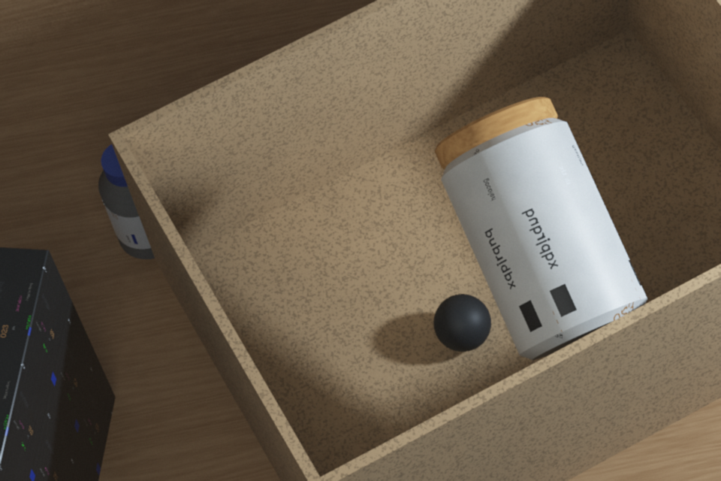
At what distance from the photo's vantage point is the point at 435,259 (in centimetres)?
163.9

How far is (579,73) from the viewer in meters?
1.706

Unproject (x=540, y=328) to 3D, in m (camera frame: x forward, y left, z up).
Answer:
(1.410, -0.110, -0.053)

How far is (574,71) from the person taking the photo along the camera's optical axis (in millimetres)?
1707

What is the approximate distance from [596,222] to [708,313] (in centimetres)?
9.7

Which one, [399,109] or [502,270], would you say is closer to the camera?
[502,270]

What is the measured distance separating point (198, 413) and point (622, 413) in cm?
30.0

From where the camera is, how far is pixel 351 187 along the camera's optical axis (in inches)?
66.04

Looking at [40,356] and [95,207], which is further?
[95,207]

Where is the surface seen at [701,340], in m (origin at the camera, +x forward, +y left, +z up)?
(1.475, -0.218, -0.064)

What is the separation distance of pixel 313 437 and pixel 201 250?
0.574 feet

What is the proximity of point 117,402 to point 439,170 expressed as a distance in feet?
0.944

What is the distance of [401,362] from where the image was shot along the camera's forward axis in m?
1.600

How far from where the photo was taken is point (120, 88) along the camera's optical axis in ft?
5.740

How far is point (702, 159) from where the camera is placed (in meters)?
1.656

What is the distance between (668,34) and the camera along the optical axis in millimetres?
1643
